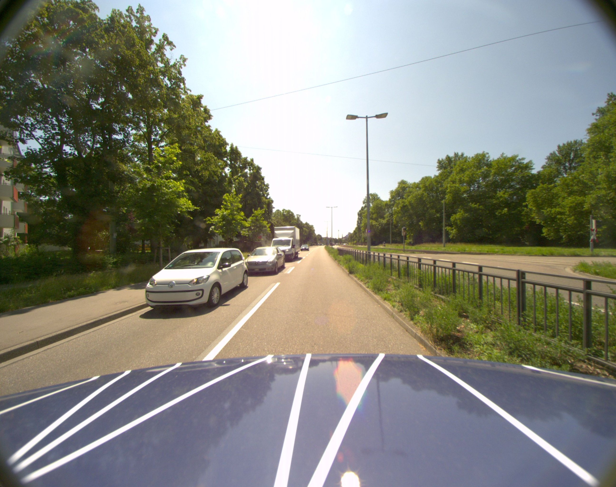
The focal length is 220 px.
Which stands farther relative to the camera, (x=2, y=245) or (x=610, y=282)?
(x=2, y=245)

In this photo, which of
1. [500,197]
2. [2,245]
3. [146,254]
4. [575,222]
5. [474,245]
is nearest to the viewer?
[146,254]

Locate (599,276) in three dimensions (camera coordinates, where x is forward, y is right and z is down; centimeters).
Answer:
(897, 1206, 125)

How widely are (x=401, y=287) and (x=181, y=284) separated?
586 centimetres

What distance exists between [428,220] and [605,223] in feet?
105

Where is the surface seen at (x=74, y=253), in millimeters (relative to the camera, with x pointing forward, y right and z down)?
(10932, -11839, 380)

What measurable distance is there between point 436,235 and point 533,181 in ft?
77.8

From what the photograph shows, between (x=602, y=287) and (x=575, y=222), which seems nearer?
(x=602, y=287)

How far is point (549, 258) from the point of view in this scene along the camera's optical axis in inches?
705

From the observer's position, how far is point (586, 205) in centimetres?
2982

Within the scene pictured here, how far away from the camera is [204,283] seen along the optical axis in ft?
17.0

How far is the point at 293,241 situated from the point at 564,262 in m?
20.0

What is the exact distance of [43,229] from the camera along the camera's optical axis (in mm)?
41203

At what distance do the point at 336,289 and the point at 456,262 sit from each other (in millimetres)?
13812

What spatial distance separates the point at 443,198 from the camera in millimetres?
61574

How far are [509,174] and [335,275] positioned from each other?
6205cm

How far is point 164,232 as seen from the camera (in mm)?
10362

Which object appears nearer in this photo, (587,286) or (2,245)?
(587,286)

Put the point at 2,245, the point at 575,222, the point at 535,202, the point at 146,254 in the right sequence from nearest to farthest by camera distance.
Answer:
the point at 146,254 < the point at 2,245 < the point at 575,222 < the point at 535,202

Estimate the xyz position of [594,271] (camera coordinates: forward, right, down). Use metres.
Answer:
(9.68, 12.75, 1.13)

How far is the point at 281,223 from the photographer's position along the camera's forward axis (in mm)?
60343

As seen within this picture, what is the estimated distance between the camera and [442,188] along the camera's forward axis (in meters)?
65.0

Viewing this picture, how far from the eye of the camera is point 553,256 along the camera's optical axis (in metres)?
19.3
